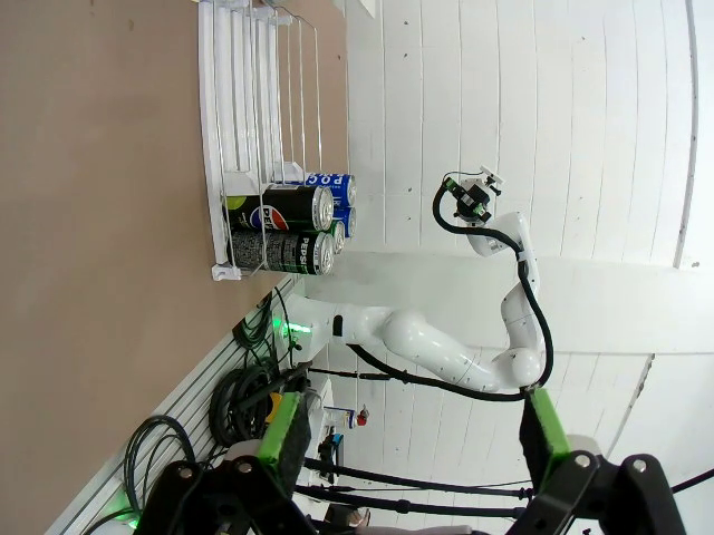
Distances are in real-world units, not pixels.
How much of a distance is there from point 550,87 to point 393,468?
2.48 m

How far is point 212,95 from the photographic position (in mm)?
446

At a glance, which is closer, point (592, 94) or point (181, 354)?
point (181, 354)

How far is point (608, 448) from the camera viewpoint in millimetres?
2112

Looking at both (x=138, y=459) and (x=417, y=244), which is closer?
(x=138, y=459)

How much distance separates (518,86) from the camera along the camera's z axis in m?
1.65

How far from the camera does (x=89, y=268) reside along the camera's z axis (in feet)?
1.00

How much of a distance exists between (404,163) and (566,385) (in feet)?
5.04

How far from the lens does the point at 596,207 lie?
1726 mm

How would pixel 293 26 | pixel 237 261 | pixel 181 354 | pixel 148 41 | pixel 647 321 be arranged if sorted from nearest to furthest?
pixel 148 41 → pixel 181 354 → pixel 237 261 → pixel 293 26 → pixel 647 321

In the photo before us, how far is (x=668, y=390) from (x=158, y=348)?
8.837 feet

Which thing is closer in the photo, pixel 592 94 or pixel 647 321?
pixel 592 94

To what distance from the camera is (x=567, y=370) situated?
6.609 ft

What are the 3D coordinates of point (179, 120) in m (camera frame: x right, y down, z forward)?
(-0.200, -0.170, 0.403)

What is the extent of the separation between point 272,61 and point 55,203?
1.479 ft

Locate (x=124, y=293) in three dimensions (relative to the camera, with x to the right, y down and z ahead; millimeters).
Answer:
(-229, 22, 353)

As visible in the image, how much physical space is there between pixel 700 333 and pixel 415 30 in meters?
2.30

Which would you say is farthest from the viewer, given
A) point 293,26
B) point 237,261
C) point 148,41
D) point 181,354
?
point 293,26

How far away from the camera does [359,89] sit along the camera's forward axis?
1845mm

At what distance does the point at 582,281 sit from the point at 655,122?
0.92 m

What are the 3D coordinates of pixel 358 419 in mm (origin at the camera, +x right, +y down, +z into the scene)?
(7, 487, 1268)

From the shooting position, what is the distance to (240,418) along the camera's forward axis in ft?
2.68

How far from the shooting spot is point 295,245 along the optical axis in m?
0.49
